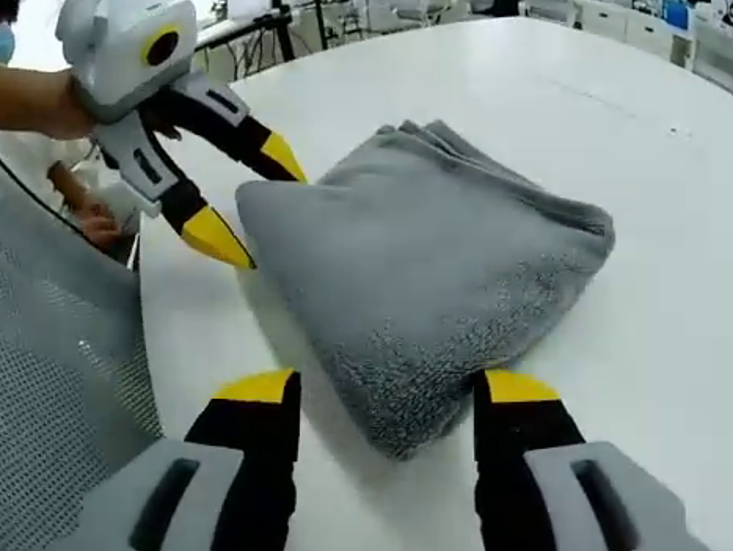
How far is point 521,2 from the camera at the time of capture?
1731 millimetres

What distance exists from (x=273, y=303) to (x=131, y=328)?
0.392 feet

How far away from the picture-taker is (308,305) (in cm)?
14.9

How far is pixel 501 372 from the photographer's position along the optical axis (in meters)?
0.102

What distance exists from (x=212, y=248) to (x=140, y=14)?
0.133 m

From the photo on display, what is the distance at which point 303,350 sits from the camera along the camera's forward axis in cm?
18.3

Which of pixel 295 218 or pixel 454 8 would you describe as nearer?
pixel 295 218

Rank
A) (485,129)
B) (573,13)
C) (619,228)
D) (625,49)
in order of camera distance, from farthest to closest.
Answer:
(573,13) → (625,49) → (485,129) → (619,228)

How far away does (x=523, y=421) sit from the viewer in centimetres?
7.6

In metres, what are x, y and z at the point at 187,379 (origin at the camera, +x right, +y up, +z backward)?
(-0.110, -0.068, -0.179)

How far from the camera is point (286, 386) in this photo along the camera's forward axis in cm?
9.8

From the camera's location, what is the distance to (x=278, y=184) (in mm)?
191

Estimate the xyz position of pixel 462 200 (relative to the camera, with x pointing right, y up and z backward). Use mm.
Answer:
(54, 41, -177)

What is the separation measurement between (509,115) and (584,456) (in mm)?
364

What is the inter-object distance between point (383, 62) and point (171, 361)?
57.0cm

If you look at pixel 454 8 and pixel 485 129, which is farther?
pixel 454 8

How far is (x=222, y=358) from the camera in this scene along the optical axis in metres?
0.186

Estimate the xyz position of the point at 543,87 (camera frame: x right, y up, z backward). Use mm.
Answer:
(255, 260, -368)

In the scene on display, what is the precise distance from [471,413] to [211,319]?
0.553 ft

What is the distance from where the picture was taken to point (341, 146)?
31.9 cm

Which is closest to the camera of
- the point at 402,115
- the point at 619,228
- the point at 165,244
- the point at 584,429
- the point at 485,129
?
the point at 584,429

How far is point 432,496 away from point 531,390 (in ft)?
0.258

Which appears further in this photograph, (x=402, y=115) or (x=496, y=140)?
(x=402, y=115)
